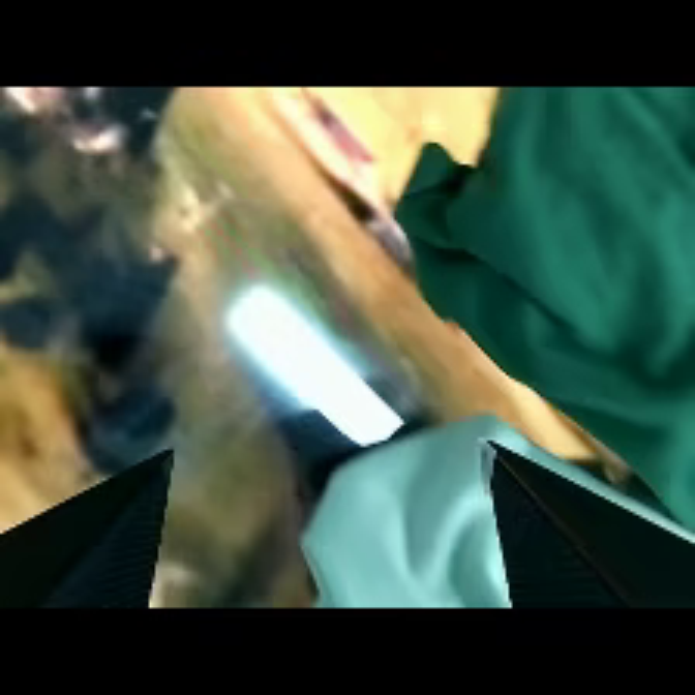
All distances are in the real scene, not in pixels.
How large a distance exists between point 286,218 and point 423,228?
2.30 inches

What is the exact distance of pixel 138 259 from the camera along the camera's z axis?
0.837 feet

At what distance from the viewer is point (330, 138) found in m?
0.281

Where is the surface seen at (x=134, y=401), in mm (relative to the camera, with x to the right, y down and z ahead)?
(-66, 15, 259)

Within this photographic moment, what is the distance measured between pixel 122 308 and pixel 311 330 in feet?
0.234

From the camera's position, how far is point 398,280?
0.299 metres

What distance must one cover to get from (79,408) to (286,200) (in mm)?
105

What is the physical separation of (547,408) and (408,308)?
0.089m

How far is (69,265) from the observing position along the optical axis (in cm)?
24.6

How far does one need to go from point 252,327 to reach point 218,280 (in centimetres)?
2.1

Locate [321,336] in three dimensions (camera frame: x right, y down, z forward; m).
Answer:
(-0.001, -0.009, 0.287)

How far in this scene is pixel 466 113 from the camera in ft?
1.002

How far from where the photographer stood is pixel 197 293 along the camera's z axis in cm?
26.5

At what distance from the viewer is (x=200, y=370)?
0.879ft

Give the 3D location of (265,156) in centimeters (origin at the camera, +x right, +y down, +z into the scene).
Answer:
(-2.1, -7.4, 27.1)

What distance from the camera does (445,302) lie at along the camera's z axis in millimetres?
306

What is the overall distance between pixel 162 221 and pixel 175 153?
24 millimetres

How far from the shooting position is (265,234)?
0.898 ft
